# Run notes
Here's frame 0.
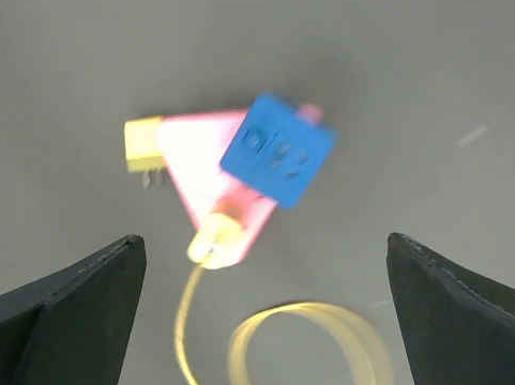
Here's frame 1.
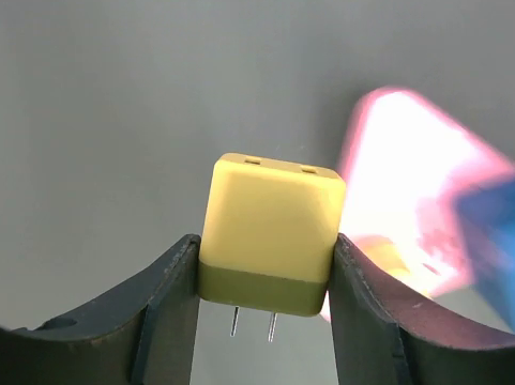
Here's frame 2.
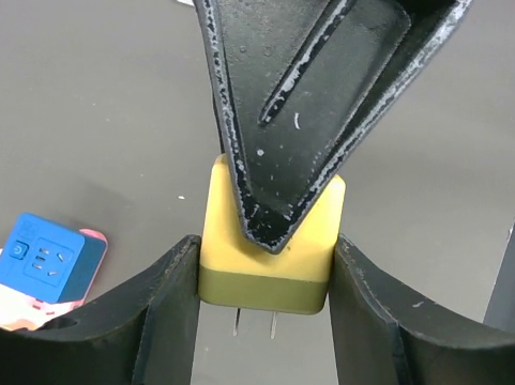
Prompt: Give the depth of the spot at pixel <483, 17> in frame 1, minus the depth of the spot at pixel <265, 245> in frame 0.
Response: -0.136 m

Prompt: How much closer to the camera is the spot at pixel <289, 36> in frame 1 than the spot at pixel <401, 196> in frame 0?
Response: 0.084 m

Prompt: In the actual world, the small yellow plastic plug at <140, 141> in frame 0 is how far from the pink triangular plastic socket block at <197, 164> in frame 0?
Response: 0.070 m

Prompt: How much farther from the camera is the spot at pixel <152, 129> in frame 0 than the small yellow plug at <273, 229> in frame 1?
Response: 0.261 m

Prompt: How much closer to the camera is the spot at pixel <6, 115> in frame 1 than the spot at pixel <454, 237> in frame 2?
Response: 0.082 m

